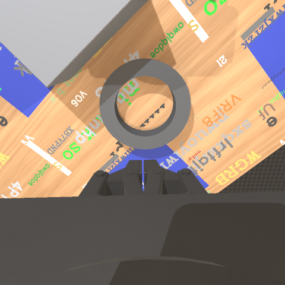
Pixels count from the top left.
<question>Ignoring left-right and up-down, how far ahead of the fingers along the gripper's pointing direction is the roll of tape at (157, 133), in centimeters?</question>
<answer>Moving straight along its axis, the tool tip reaches the level of the roll of tape at (157, 133) after 14.6 centimeters.</answer>
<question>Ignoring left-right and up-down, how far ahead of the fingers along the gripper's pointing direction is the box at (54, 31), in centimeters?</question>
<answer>Moving straight along its axis, the tool tip reaches the level of the box at (54, 31) after 9.6 centimeters.</answer>
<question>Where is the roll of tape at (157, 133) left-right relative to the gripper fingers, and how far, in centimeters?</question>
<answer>To be in line with the roll of tape at (157, 133), the fingertips should slide 2.1 centimeters to the right.</answer>
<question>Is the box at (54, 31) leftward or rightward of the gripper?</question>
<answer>Relative to the end effector, the box at (54, 31) falls on the left.</answer>
